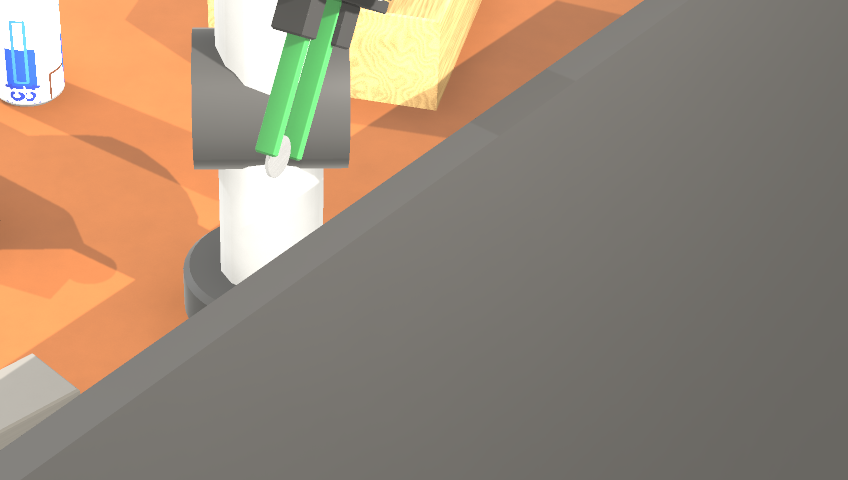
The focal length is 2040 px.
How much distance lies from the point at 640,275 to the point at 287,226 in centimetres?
23.1

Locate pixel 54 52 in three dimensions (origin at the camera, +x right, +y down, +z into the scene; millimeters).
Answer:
(-274, -139, 1516)

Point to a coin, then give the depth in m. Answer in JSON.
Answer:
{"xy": [278, 161], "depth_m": 0.913}

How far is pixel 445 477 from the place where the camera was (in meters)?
1.194

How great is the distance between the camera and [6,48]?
4.919 ft

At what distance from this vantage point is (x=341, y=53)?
1.222m

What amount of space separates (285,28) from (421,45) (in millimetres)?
639

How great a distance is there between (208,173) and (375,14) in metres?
0.174

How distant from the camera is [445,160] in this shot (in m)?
1.063

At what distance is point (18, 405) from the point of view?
1.193m

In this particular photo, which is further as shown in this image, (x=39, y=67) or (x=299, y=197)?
(x=39, y=67)

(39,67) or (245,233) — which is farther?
(39,67)

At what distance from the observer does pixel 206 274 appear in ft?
4.311

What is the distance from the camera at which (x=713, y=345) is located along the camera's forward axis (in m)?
1.478

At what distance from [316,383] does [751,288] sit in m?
0.555

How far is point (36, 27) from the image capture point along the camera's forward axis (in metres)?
1.491

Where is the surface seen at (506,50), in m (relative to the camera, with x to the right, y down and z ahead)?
(0.066, -0.151, 1.626)

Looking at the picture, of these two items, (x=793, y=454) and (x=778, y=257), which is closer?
(x=778, y=257)
